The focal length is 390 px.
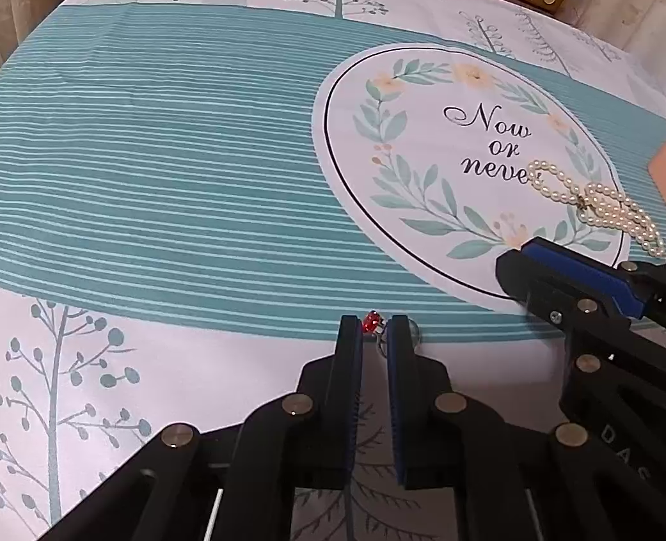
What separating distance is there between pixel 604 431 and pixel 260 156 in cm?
16.5

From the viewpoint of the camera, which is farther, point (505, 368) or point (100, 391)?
point (505, 368)

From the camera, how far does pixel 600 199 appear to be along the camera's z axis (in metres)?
0.197

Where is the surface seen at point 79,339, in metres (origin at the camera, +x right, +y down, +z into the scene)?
(-0.093, 0.028, 0.121)

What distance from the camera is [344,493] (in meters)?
0.113

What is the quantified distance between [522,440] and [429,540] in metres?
0.070

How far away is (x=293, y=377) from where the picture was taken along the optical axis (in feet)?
0.424

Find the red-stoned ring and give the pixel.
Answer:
[370, 324]

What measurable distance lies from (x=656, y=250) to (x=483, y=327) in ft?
0.479

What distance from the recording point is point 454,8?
289 mm

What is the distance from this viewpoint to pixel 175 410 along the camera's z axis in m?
0.118

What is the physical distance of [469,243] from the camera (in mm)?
166

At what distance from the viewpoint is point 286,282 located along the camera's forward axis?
14.5 cm

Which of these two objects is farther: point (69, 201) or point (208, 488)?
point (69, 201)

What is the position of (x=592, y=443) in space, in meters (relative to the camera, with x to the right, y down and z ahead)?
(0.049, 0.036, 0.059)

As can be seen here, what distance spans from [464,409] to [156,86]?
20.7 cm

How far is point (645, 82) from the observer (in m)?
0.326

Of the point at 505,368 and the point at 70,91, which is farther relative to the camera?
the point at 70,91
